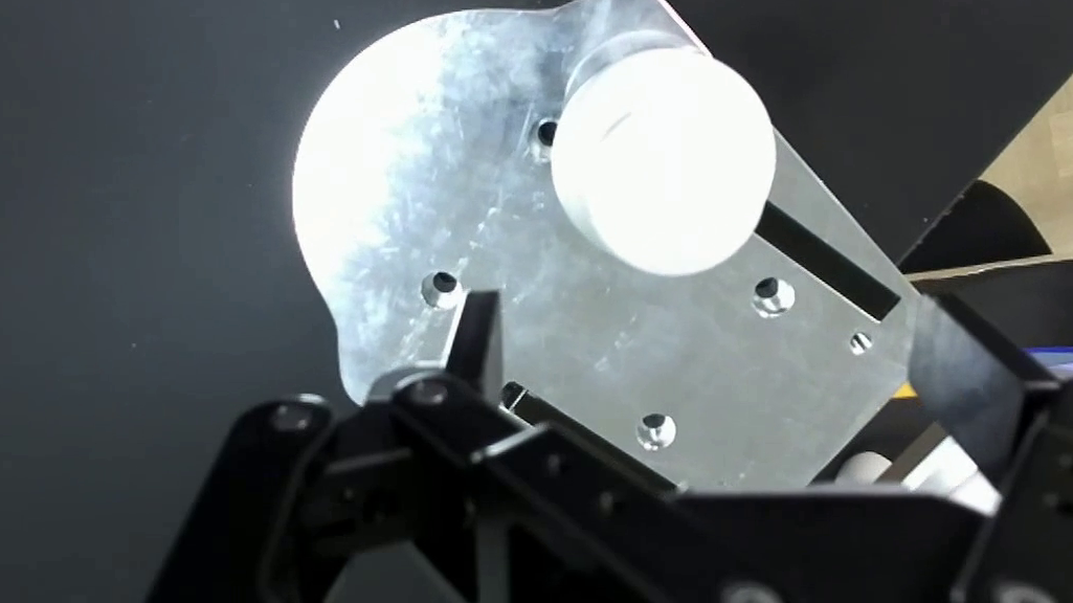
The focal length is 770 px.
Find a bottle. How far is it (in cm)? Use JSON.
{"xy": [665, 163], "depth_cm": 16.7}
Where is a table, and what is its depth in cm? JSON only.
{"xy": [84, 195], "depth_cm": 29.8}
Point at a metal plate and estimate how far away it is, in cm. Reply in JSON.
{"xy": [397, 163], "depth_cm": 26.9}
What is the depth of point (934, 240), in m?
0.597
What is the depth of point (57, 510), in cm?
34.5
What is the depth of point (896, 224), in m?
0.292
